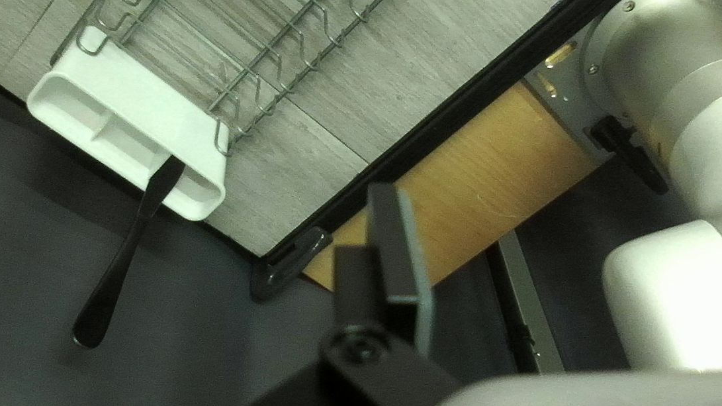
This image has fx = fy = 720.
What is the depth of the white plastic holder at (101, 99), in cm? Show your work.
Real size ≈ 15.4 cm
Edge pixels: (55, 64), (224, 192)
Size in pixels = √((224 - 55)² + (192 - 64)²) = 212 px
Depth = focal length · real size / size in pixels = 720 · 15.4 / 212 = 52.3 cm
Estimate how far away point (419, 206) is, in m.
0.692
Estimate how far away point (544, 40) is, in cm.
57.5
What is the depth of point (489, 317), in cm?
90.6
